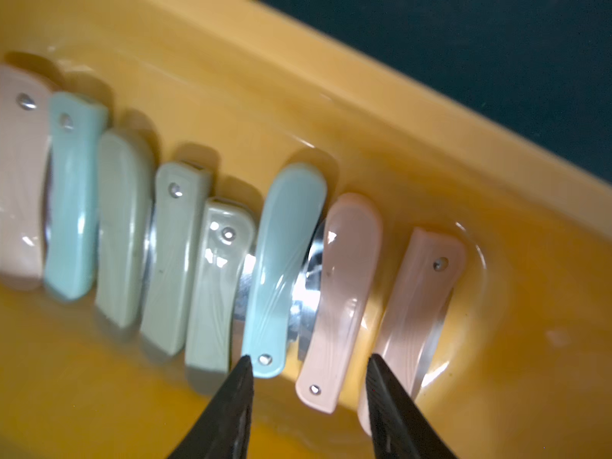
How far into the scene is the spot at pixel (63,215), counting from the camera?
Answer:
11.0 centimetres
Tell me how far into the scene the spot at pixel (12,35) sits, measured from the camera.
Answer:
9.3 centimetres
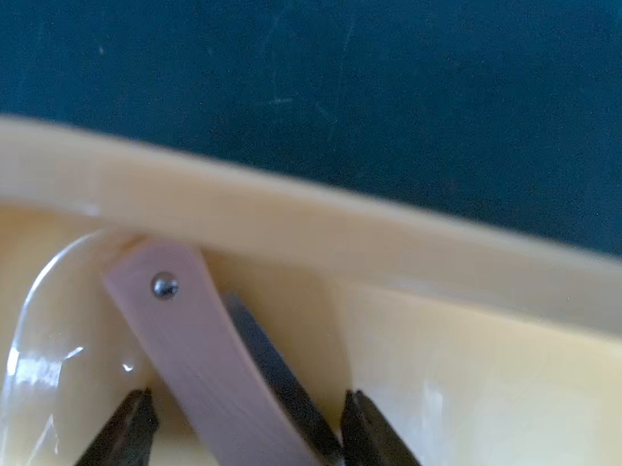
How far into the scene is the spot at pixel (596,35), counting from the camera?
Answer:
9.6 centimetres
Tell me how far into the scene the spot at pixel (207,132) sits, measured from the camera.
Answer:
8.5 centimetres
